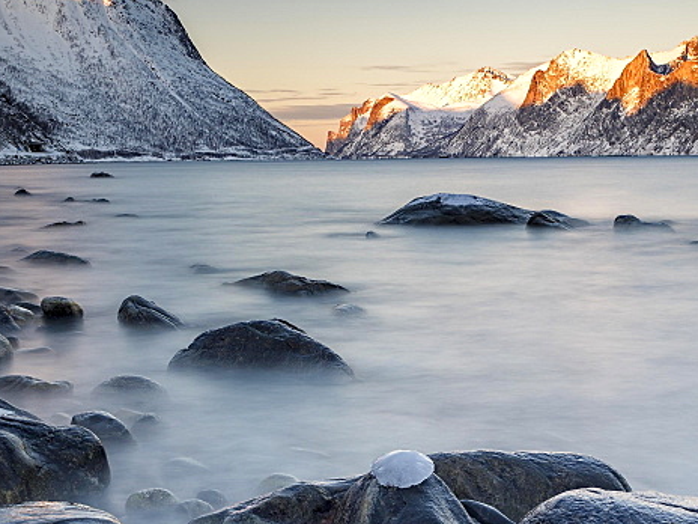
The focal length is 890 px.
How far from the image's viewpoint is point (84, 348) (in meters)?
8.90

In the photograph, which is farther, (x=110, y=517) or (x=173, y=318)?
(x=173, y=318)

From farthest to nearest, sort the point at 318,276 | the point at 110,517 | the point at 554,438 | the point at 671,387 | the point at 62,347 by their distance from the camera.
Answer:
the point at 318,276 → the point at 62,347 → the point at 671,387 → the point at 554,438 → the point at 110,517

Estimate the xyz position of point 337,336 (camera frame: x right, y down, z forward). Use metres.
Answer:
(-0.10, 0.81, 9.66)

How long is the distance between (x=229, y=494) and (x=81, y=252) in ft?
48.2

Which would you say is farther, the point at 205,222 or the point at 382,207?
the point at 382,207

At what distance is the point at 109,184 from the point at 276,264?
41.8m

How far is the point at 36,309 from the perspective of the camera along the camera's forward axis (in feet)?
35.3

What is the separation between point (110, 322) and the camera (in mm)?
10334

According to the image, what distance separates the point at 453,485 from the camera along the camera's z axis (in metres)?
4.11

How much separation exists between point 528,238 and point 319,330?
1055cm

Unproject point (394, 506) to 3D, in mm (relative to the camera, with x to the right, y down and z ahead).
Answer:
(180, 941, 3390)

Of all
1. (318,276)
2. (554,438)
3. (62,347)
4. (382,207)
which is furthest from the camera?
(382,207)

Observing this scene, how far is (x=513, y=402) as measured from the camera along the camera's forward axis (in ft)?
23.0

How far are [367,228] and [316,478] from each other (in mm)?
18654

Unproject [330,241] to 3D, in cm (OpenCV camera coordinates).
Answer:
(-40, -47, 2137)

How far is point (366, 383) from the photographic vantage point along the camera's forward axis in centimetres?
761

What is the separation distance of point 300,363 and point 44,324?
12.5 feet

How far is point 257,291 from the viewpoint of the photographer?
12.7 metres

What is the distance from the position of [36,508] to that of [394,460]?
150cm

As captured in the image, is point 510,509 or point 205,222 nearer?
point 510,509

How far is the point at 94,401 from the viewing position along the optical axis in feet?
22.6

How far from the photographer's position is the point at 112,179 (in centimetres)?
6346
